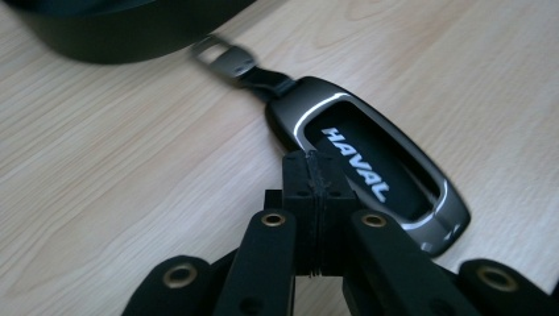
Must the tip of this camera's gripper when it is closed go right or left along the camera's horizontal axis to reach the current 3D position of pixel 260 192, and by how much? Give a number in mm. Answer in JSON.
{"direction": "left", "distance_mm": 18}

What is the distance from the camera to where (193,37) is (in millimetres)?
163

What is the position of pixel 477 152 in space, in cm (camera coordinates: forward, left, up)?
(12.3, -8.6, 0.3)

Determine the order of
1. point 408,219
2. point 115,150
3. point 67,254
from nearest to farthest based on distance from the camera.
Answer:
point 408,219
point 67,254
point 115,150

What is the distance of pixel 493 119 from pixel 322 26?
10.0 centimetres

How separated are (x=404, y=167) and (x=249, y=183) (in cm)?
6.4

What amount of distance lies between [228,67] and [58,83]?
0.320 ft

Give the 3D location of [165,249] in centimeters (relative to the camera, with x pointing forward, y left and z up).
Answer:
(11.3, 4.5, -3.6)

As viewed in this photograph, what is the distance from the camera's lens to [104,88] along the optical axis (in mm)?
153

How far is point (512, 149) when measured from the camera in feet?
0.40

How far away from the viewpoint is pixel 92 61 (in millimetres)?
160

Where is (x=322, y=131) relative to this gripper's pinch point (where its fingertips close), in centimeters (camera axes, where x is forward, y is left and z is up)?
(0.5, -0.8, 1.9)

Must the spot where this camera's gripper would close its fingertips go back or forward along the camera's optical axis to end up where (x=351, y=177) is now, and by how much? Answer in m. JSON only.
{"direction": "back", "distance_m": 0.017}

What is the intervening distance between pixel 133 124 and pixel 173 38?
0.05 m

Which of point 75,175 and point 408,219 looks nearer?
point 408,219

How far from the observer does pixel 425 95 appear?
0.453ft

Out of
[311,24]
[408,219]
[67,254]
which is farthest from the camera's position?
[311,24]

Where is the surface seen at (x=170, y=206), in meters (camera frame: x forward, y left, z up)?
(0.121, 0.046, -0.020)

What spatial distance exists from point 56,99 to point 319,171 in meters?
0.15

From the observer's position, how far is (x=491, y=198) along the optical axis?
11.3 centimetres

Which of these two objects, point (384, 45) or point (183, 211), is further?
point (384, 45)

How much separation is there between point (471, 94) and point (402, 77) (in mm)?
33

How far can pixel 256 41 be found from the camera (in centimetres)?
16.2

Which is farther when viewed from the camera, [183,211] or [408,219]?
[183,211]

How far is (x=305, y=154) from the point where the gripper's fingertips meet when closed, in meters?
0.02

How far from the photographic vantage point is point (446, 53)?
5.88 inches

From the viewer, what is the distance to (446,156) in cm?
12.3
